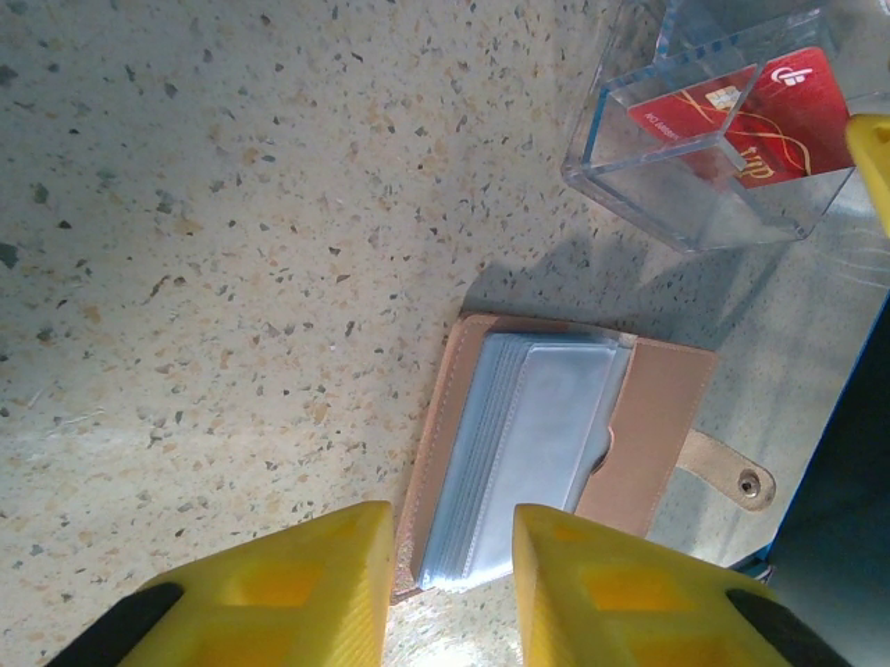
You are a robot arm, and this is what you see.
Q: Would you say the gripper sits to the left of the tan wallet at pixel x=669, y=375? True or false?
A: true
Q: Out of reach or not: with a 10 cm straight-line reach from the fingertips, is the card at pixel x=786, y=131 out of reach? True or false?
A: true
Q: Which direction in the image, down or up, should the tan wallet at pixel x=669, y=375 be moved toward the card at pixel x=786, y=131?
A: up
